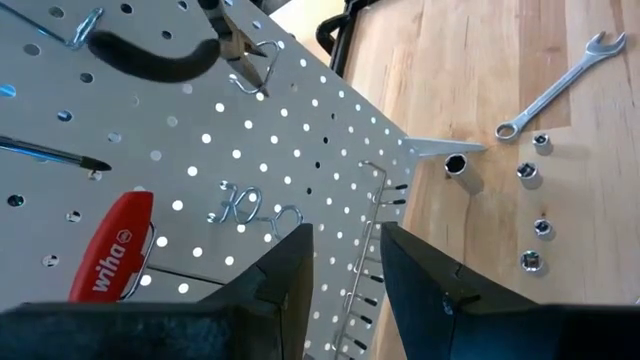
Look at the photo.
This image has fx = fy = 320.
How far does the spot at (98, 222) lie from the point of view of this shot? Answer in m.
0.189 meters
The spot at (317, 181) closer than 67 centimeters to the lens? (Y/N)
Y
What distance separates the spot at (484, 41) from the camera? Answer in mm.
404 millimeters
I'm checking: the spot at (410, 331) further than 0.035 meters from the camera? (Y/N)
Y
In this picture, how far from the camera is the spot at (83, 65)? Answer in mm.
191 millimeters
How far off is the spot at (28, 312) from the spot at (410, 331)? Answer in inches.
3.0 inches
